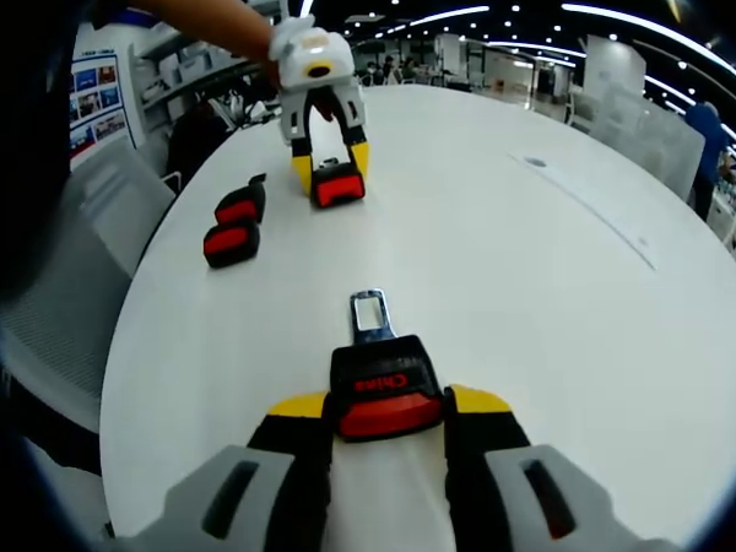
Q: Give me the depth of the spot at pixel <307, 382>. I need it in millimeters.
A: 136 mm from the camera.
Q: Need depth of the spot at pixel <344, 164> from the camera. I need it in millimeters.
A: Close to 271 mm.
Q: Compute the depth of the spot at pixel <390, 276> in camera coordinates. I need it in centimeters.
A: It's 18.6 cm away.
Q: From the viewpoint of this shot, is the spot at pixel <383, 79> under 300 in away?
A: yes
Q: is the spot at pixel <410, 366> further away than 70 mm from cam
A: yes
